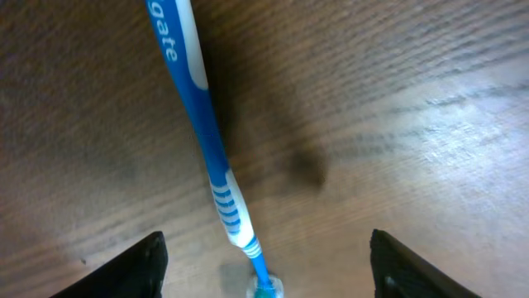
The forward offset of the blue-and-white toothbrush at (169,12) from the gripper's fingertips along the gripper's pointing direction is 8 mm.
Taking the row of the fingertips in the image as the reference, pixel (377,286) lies below it.
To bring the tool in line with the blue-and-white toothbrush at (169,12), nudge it left.
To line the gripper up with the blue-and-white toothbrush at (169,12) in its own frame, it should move 24 mm to the left and 75 mm up.
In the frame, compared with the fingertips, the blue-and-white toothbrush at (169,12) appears higher.
